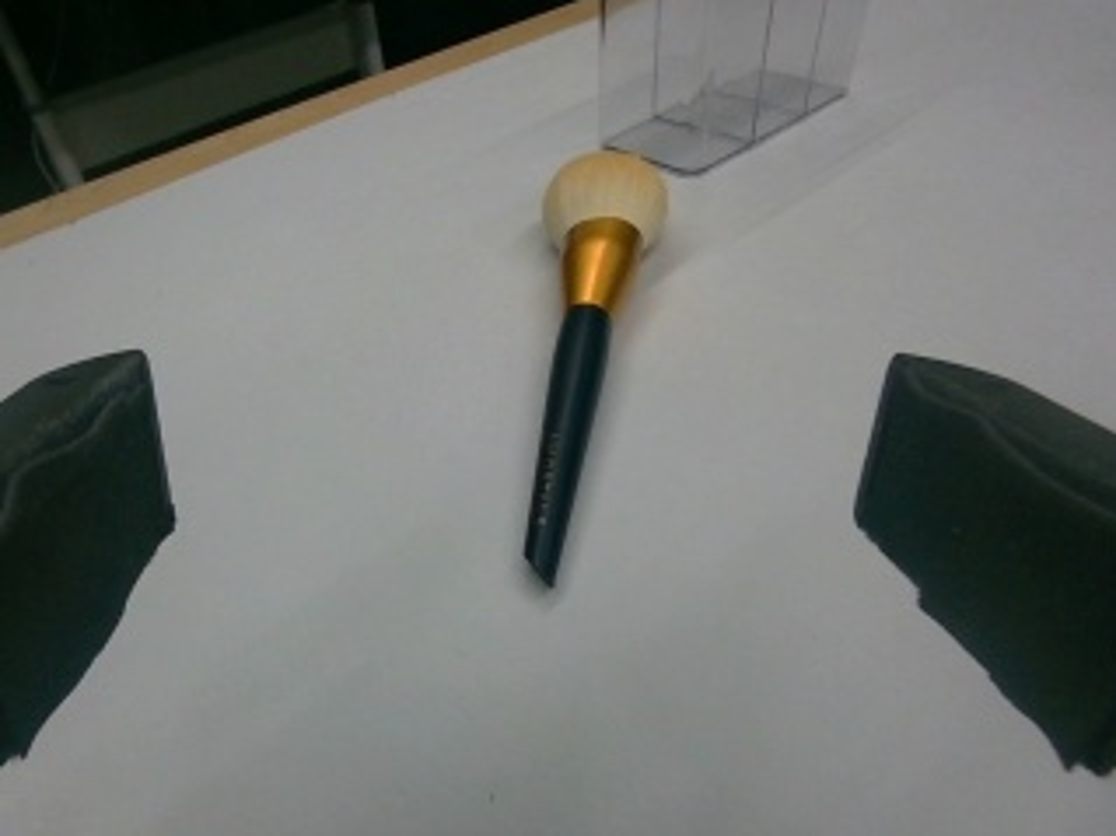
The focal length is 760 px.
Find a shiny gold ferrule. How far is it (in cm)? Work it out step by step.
Location: (603, 239)
Endpoints: (566, 257), (635, 269)
Size in the image = sqrt((635 - 566)^2 + (269 - 257)^2) = 70 px
Real size ≈ 2.4 cm
Depth = focal length * real size / size in the image = 760 * 2.4 / 70 = 26.1 cm
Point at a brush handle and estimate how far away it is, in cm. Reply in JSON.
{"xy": [582, 344], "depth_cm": 23.4}
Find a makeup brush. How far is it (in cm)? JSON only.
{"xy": [606, 194], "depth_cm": 27.7}
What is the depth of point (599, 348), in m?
0.235
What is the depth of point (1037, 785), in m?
0.142
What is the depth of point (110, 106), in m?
1.584
